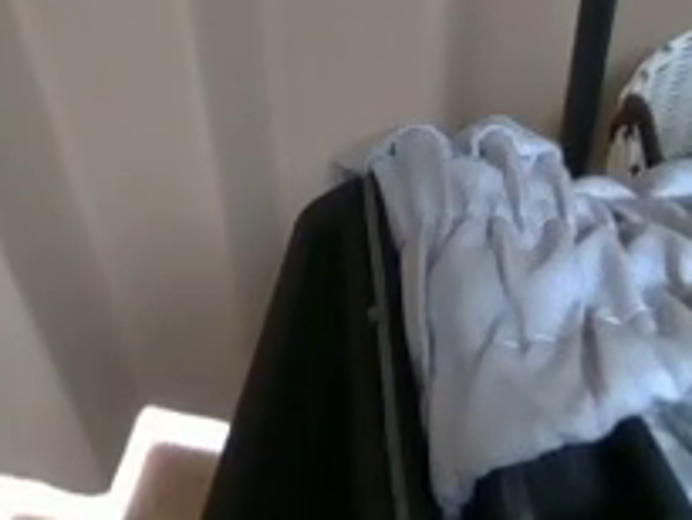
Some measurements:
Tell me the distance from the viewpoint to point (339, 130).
About 38.0 in from the camera.

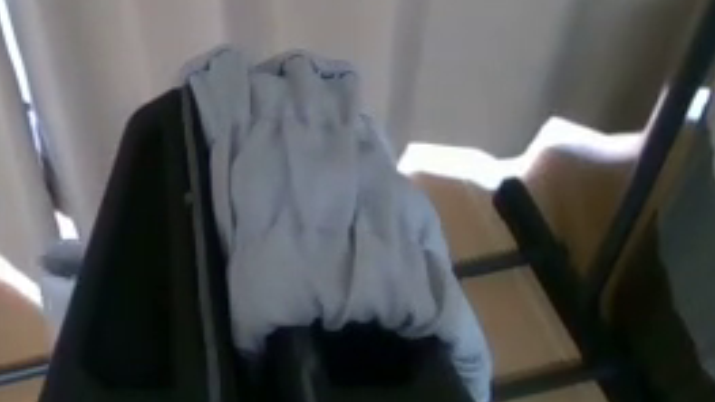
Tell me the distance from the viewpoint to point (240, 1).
About 34.7 in from the camera.

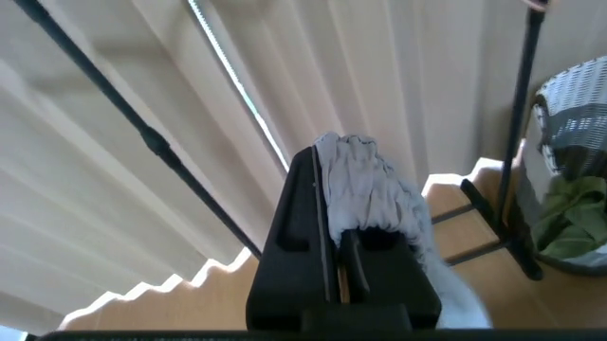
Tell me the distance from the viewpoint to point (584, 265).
About 32.9 in from the camera.

